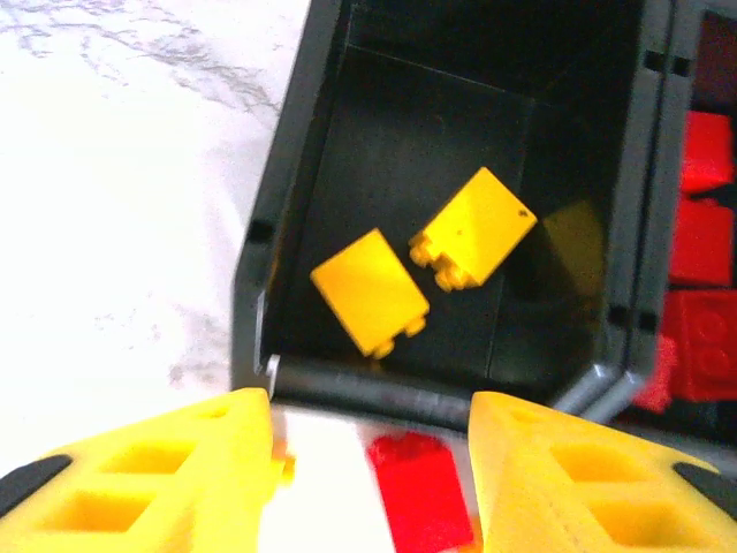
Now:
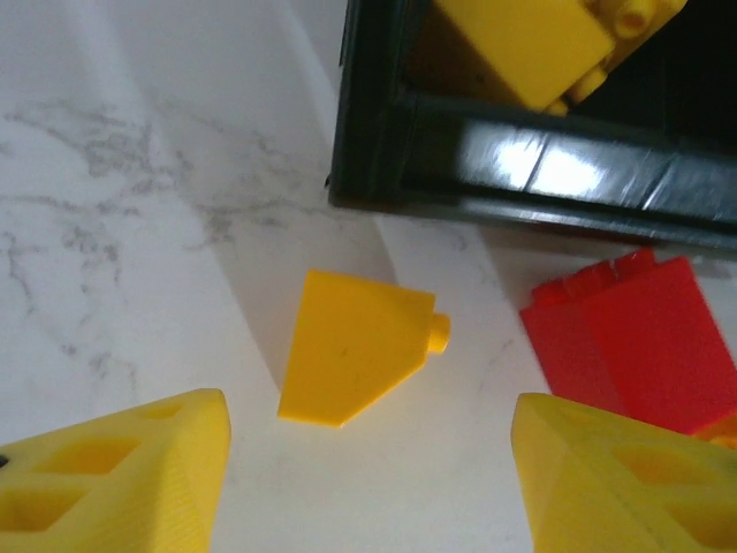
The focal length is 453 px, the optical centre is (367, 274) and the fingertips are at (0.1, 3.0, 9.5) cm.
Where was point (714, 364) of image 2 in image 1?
[457, 519]
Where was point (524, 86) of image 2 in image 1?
[362, 334]
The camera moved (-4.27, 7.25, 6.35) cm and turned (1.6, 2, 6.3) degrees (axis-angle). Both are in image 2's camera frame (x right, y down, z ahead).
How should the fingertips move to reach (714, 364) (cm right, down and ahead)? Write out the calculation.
Same point in image 1: (457, 519)
Lens distortion: small
Corrected for the turn = (457, 519) rotated by (-1.6, -2, -6.3) degrees = (469, 523)
Parallax in x = 469 - 714 = -245 px
Pixels from centre = 469 - 367 = 102 px
Depth = (focal length * move right - pixels from centre * move ahead) / parallax = (453 * (-4.27) - 102 * 6.35) / (-245) = (-1934.31 - 647.7) / (-245) = -2582.01 / (-245) = 10.5 cm
Right of the camera ~ 8.2 cm
Down from the camera ~ 2.1 cm
Offset = (right, down, depth) - fingertips = (8.2, 2.1, 10.5) - (0.1, 3.0, 9.5) = (8.1, -0.9, 1.0) cm
If I closed now, would that point be between the fingertips? no
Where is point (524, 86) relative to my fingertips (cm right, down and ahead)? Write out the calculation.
Same point in image 1: (362, 334)
Lens distortion: small
Corrected for the turn = (362, 334) rotated by (-1.6, -2, -6.3) degrees = (353, 348)
Parallax in y = 348 - 86 = 262 px
Pixels from centre = 348 - 274 = 74 px
Depth = (focal length * move down - pixels from centre * move ahead) / parallax = (453 * 7.25 - 74 * 6.35) / 262 = (3284.25 - 469.9) / 262 = 2814.35 / 262 = 10.7 cm
Right of the camera = (x - centre x) * depth / focal length = (524 - 367) * 10.7 / 453 = 3.7 cm
Down from the camera = (y - centre y) * depth / focal length = (86 - 274) * 10.7 / 453 = -4.4 cm
Offset = (right, down, depth) - fingertips = (3.7, -4.4, 10.7) - (0.1, 3.0, 9.5) = (3.6, -7.4, 1.2) cm
If I closed now, would that point be between the fingertips? no
